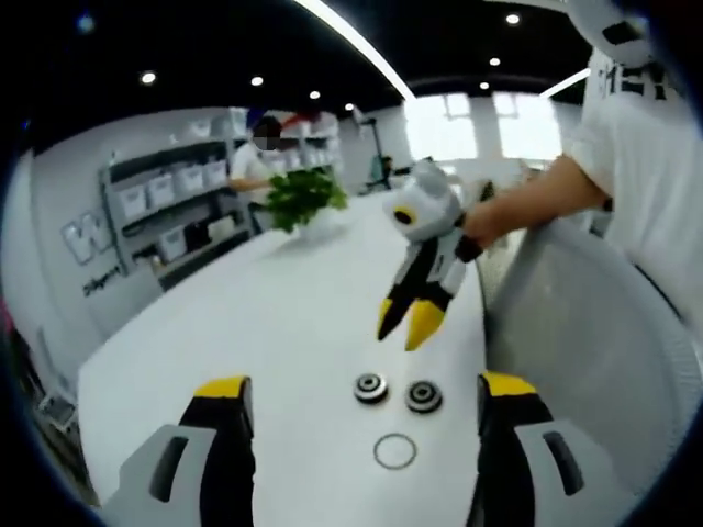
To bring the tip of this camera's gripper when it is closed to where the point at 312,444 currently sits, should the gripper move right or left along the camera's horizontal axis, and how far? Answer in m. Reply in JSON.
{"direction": "left", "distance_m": 0.058}

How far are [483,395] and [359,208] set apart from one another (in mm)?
1388

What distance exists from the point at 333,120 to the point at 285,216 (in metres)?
4.256

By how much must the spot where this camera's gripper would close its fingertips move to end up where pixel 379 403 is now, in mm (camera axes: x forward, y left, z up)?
(137, -22, -108)

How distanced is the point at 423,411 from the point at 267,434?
0.197 metres

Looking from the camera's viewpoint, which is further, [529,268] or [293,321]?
[293,321]

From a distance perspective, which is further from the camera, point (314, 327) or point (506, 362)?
point (314, 327)

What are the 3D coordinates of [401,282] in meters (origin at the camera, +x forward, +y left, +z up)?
(0.264, -0.049, -0.016)

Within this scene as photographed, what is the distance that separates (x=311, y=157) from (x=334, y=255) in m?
3.445

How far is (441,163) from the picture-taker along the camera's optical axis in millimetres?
4317

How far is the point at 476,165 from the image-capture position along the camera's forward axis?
397.0cm

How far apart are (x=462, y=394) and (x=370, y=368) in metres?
0.134

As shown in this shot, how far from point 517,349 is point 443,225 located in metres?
0.205

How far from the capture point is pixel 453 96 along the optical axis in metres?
3.580

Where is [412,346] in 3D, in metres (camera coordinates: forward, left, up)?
(0.206, -0.050, -0.073)

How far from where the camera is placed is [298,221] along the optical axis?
88.0 cm

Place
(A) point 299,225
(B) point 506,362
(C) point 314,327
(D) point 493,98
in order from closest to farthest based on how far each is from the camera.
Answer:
(B) point 506,362
(C) point 314,327
(A) point 299,225
(D) point 493,98

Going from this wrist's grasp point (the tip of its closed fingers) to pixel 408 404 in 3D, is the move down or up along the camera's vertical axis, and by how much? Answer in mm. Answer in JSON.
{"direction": "down", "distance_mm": 94}

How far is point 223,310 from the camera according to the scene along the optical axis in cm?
55.7

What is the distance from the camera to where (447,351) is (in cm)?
30.4

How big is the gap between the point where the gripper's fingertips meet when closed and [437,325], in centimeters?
11.7

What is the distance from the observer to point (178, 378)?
1.066 ft

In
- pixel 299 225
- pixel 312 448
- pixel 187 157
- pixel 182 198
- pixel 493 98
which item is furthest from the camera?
pixel 493 98

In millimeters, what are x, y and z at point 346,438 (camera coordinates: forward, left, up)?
(215, 14, -194)

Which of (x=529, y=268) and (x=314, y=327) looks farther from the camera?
(x=314, y=327)

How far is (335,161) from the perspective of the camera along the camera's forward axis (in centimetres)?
422.4

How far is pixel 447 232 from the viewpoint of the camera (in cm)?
23.8
